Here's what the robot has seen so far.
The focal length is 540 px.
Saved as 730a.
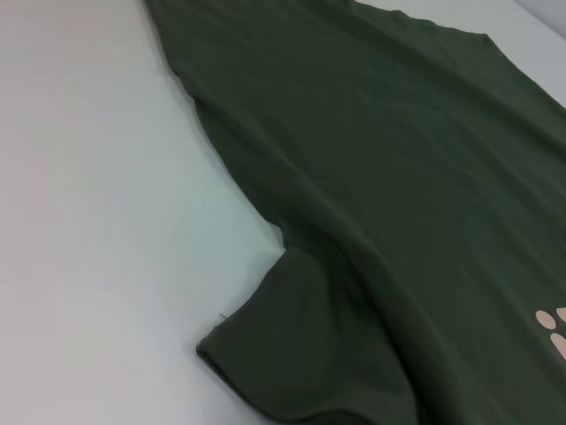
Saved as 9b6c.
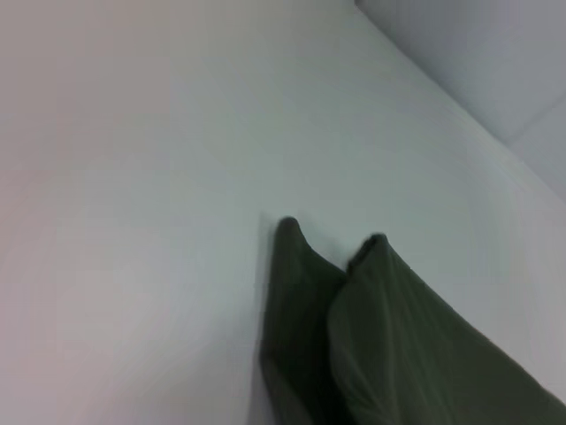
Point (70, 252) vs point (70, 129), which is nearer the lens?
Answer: point (70, 252)
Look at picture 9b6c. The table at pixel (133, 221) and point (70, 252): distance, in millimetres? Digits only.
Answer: 41
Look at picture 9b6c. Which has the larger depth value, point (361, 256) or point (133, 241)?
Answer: point (361, 256)
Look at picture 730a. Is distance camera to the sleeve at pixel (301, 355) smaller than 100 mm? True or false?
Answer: False
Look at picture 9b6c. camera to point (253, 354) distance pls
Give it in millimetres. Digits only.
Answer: 268
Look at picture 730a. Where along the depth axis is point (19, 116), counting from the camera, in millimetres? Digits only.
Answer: 289
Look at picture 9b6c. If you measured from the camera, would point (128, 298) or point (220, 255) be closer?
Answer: point (128, 298)
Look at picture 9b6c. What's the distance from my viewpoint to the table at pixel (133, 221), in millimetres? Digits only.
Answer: 268
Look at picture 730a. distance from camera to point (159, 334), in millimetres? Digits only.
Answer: 222
